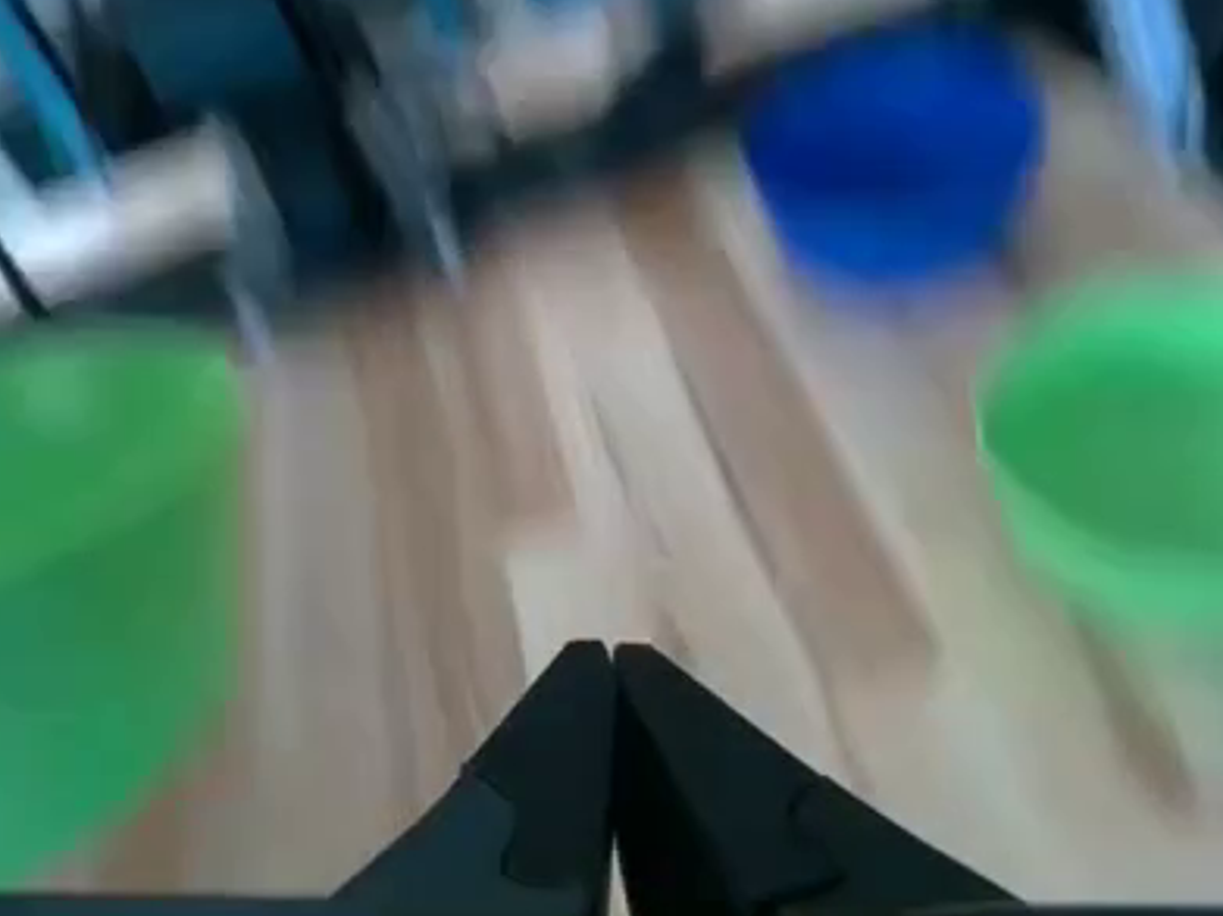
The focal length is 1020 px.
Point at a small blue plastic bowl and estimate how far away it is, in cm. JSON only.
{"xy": [896, 126], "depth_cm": 41.1}
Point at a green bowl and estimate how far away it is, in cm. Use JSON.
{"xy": [1208, 407], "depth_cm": 30.4}
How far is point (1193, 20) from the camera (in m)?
0.398
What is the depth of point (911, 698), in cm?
29.1
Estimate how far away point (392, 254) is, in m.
0.480
